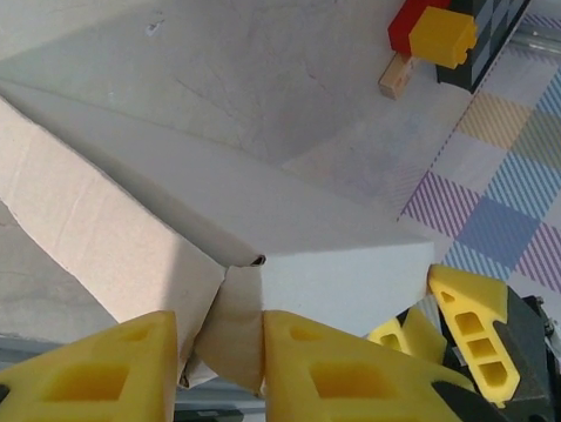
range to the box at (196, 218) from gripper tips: 0.03 m
